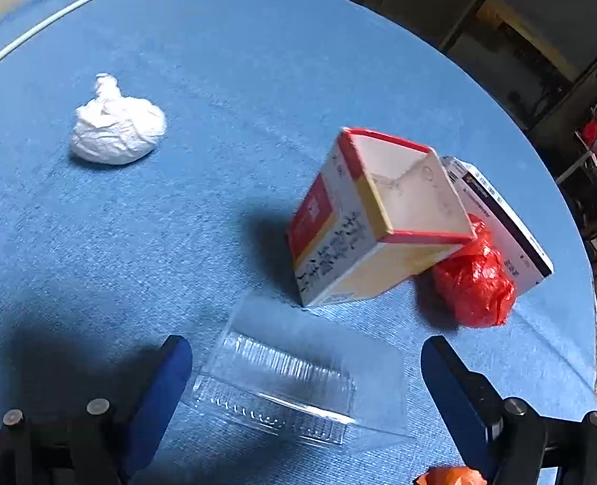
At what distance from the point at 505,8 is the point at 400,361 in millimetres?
2622

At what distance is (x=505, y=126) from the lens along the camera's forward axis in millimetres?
385

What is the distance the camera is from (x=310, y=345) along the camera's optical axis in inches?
5.96

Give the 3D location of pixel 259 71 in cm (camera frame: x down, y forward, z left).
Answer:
(-14.4, 24.8, 3.3)

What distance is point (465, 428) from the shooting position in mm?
68

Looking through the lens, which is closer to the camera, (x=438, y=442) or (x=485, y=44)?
(x=438, y=442)

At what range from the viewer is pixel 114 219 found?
149 mm

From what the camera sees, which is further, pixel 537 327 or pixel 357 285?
pixel 537 327

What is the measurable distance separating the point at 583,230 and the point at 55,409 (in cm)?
241.7

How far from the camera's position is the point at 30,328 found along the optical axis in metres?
0.108

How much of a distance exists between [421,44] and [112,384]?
0.573 m

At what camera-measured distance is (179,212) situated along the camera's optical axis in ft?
0.534

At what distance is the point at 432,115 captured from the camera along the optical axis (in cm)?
30.8

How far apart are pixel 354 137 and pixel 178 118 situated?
0.129m

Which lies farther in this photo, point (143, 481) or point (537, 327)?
point (537, 327)

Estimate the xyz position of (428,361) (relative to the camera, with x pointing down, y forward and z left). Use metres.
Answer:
(0.041, 0.102, -0.045)

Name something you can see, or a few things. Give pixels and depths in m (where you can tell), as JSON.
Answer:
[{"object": "purple-and-white medicine box", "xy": [502, 217]}, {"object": "red-and-yellow carton", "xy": [369, 217], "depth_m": 0.112}, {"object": "crumpled red plastic ball", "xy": [478, 281], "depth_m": 0.167}, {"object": "clear plastic clamshell box", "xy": [284, 382]}, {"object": "thin white stick", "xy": [33, 31]}, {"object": "blue tablecloth", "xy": [209, 63], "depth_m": 0.235}]

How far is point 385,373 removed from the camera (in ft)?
0.510
